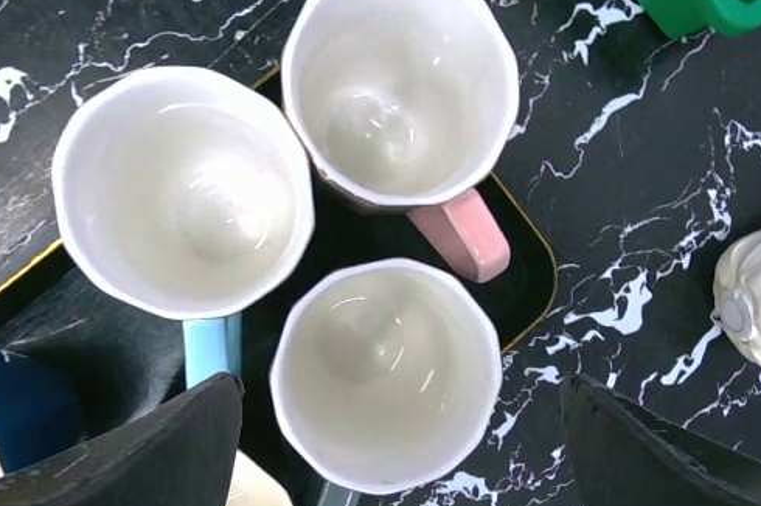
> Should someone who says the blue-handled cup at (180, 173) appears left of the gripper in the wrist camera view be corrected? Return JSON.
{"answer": "no"}
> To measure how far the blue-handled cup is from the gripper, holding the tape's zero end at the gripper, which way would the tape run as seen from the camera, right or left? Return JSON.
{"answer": "left"}
